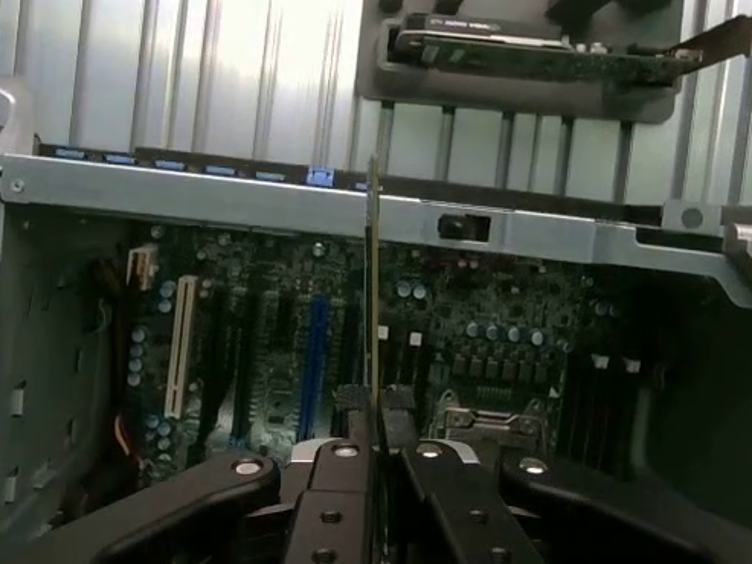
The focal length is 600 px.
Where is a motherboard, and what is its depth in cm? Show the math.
Pixel: (514, 349)
Opposite edges: (127, 353), (636, 353)
Size in pixels = 636 - 127 = 509 px
Real size ≈ 31.9 cm
Distance from the camera = focal length · real size / size in pixels = 600 · 31.9 / 509 = 37.6 cm
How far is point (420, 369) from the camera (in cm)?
37.6
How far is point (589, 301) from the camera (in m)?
0.381
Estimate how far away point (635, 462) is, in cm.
37.9
